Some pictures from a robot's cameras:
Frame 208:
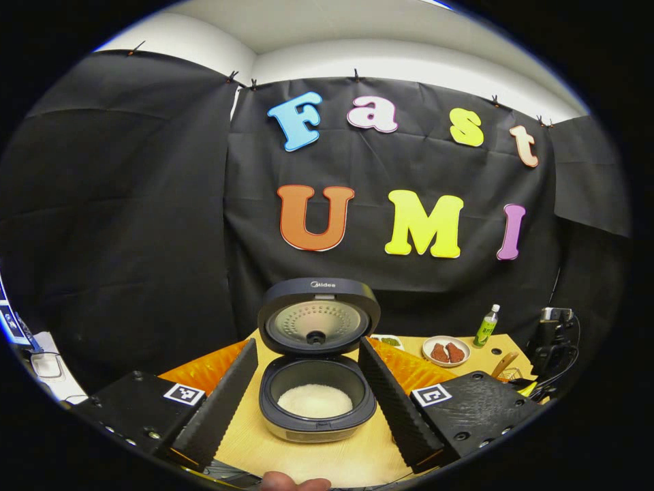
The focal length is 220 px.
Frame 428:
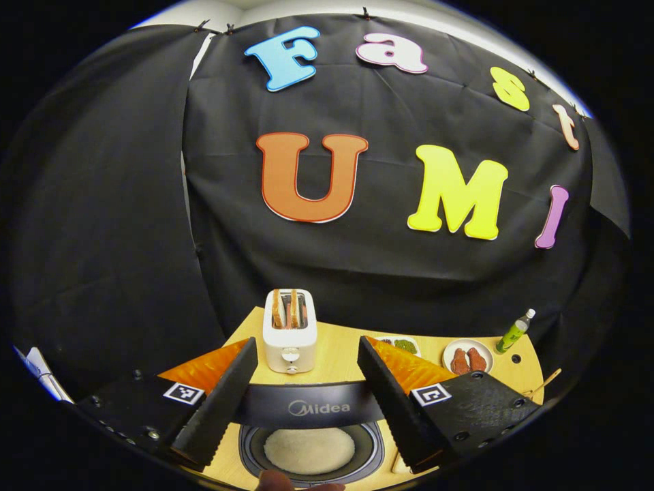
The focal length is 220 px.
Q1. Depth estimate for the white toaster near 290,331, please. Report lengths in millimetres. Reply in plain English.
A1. From the lens, the white toaster near 290,331 is about 408mm away.

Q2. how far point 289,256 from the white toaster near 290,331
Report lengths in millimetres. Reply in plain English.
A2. The segment joining point 289,256 and the white toaster near 290,331 has a length of 309mm.

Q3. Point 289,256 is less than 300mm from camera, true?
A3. No.

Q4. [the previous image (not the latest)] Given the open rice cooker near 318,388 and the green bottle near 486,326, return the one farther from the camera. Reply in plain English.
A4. Between the open rice cooker near 318,388 and the green bottle near 486,326, the more distant from the lens is the green bottle.

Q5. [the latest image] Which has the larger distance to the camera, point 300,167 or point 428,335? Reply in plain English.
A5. When point 300,167 and point 428,335 are compared by camera distance, the farther is point 428,335.

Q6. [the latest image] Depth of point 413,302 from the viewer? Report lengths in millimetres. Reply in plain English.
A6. Point 413,302 appears at a camera distance of 683mm.

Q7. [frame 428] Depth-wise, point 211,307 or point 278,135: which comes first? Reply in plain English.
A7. Between point 211,307 and point 278,135, the one that comes first in depth is point 278,135.

